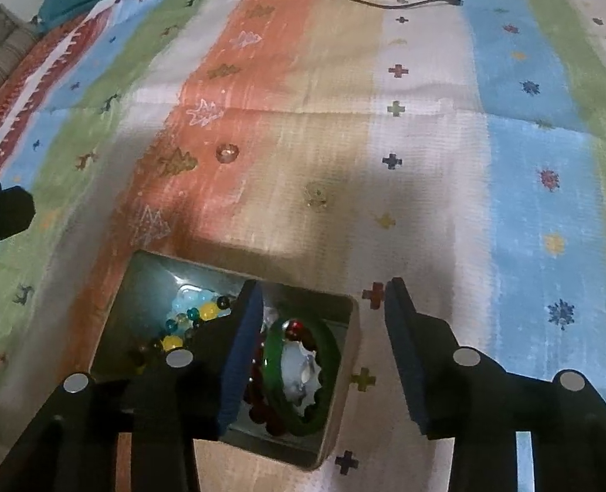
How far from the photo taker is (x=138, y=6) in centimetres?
49.5

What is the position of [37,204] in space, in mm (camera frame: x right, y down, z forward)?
(-306, -37, 331)

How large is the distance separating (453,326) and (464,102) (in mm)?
208

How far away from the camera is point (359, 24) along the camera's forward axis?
14.61 inches

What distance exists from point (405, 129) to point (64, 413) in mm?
306

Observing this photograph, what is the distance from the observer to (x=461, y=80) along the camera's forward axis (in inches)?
12.13

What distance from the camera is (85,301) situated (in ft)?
0.862

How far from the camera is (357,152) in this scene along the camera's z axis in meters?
0.294

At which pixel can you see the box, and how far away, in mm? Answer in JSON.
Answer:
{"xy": [348, 337], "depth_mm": 173}

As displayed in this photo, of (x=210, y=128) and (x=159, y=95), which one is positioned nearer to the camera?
(x=210, y=128)

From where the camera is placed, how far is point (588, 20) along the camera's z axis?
0.337 m

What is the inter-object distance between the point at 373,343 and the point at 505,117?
233 mm

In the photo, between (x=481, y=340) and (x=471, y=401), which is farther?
(x=481, y=340)

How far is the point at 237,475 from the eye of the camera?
0.198 m

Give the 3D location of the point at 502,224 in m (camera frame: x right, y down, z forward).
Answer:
(0.150, -0.013, 0.243)

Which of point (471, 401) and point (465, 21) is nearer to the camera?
point (471, 401)

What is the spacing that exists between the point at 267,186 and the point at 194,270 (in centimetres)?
10.9

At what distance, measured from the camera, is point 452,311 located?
0.224 m
